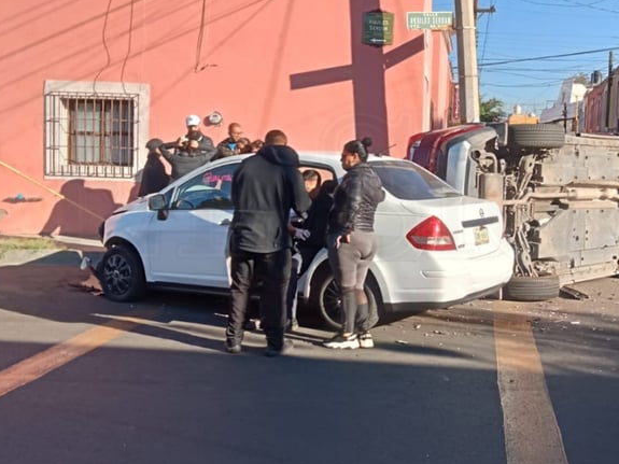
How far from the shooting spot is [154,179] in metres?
11.0

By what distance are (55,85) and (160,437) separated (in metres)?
9.52

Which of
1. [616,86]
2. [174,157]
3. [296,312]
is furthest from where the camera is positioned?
[616,86]

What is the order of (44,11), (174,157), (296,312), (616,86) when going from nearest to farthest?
1. (296,312)
2. (174,157)
3. (44,11)
4. (616,86)

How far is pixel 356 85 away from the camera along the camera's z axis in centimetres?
1237

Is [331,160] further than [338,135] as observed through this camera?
No

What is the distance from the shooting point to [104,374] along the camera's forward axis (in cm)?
583

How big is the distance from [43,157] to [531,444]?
10.4 meters

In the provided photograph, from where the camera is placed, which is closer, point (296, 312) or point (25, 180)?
point (296, 312)

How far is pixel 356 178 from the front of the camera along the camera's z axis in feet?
20.2

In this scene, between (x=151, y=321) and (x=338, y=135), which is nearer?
(x=151, y=321)

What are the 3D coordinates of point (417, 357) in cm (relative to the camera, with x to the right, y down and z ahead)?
(82, 95, 620)

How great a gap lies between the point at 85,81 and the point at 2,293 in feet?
16.0

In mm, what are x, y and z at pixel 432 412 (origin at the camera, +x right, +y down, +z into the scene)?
(738, 1087, 4920)

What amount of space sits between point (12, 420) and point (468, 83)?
9.36m

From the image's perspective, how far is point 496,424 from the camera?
4.71 meters

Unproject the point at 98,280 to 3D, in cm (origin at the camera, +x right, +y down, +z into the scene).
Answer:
(-215, 50, 870)

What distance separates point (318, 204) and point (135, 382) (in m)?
2.09

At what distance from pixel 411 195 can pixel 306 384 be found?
84.3 inches

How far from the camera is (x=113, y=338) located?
688cm

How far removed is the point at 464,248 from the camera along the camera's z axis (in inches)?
265

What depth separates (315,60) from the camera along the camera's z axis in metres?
12.5

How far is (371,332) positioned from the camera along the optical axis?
7.06 m
